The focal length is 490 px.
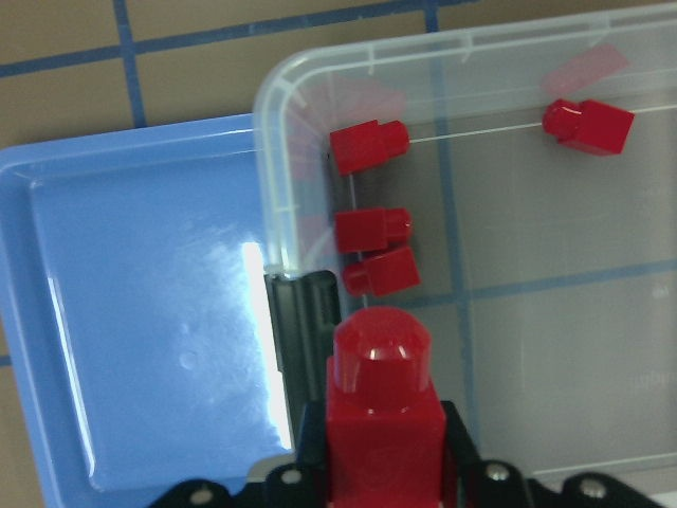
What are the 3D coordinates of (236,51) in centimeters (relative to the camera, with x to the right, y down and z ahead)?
(-8.2, -16.1, 38.5)

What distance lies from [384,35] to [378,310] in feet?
1.011

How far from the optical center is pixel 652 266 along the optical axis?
40.6 cm

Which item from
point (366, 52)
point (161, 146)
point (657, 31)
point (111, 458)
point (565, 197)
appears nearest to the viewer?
point (366, 52)

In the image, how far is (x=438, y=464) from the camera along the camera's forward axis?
0.436 ft

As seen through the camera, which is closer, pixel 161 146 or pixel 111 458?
pixel 161 146

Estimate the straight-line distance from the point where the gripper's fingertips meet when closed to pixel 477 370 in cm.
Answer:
28.4

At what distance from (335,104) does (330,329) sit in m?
0.134

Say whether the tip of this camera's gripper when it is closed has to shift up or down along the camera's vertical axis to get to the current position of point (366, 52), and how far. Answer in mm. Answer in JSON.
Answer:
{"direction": "up", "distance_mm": 150}

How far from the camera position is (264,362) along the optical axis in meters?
0.419

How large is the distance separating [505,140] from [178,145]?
0.255 metres

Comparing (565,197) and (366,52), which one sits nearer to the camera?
(366,52)

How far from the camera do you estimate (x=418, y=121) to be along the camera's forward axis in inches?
15.23

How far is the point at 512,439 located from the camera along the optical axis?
1.412ft

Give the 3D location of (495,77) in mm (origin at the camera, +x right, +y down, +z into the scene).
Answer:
(89, -103, 284)

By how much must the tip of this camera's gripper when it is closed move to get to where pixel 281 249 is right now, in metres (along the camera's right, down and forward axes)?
(-0.041, -0.061, 0.076)

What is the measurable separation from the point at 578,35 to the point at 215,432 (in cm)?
39.5

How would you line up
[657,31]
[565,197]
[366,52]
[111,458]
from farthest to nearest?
[111,458] → [565,197] → [657,31] → [366,52]

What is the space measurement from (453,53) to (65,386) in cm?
40.3

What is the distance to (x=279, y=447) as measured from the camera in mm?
430

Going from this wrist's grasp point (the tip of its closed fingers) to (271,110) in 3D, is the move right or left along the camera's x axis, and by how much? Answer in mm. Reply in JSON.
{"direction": "left", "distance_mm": 44}

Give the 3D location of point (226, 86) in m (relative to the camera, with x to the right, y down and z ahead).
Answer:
(-0.091, -0.135, 0.389)

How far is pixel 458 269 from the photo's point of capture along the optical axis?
1.334ft

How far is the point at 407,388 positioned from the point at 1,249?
1.227ft

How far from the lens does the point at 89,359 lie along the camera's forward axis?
1.375 ft

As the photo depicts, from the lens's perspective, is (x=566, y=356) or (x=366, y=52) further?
(x=566, y=356)

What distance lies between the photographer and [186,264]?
407 millimetres
